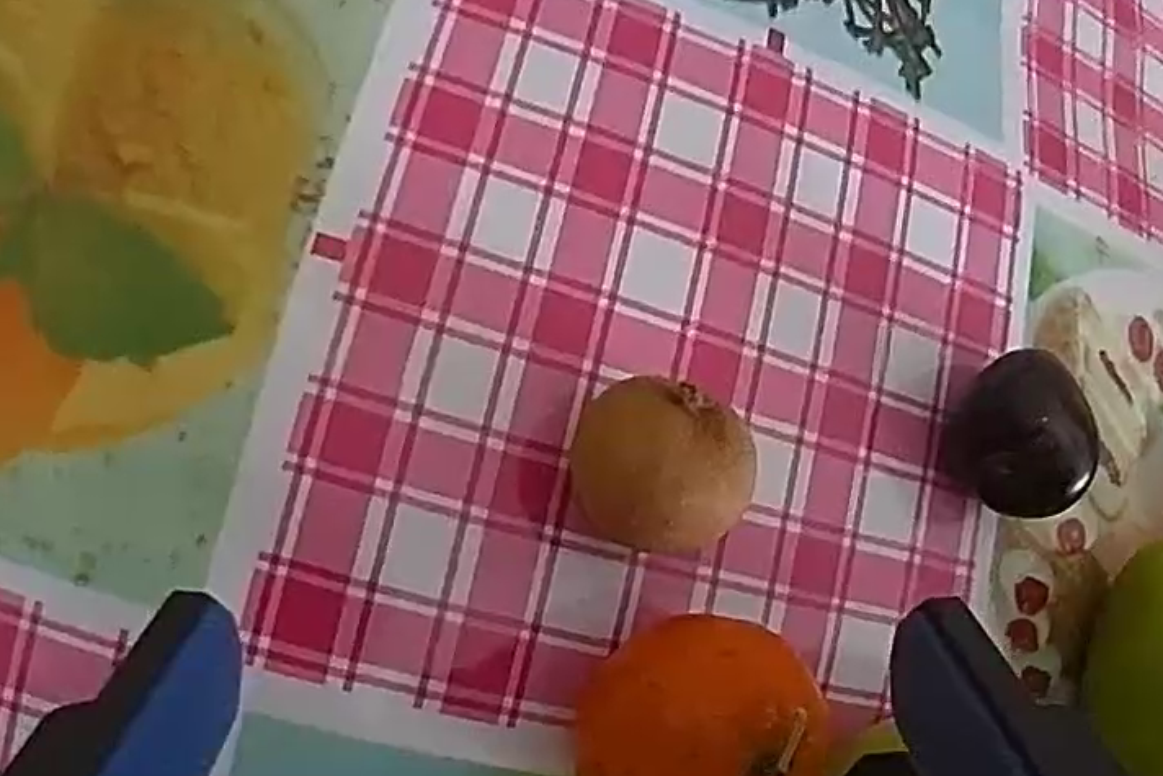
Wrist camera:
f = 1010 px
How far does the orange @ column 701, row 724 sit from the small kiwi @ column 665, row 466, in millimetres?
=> roughly 35 mm
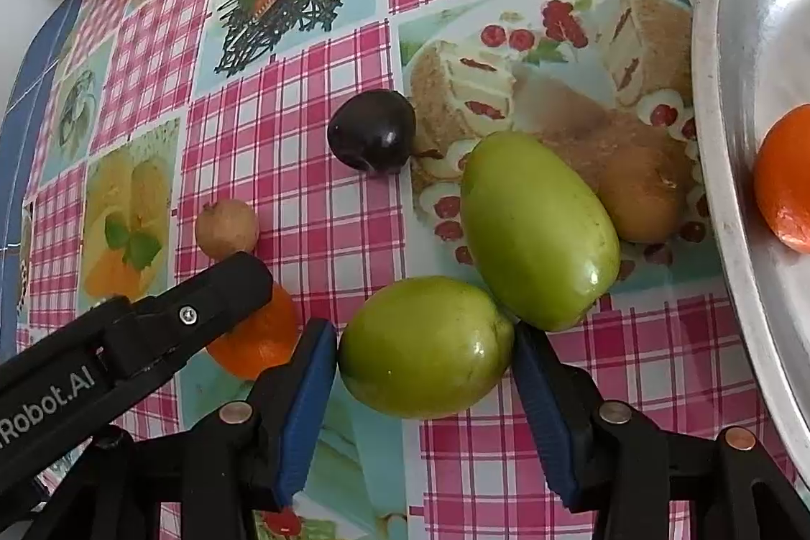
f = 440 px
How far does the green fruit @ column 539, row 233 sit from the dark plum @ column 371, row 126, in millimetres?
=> roughly 65 mm
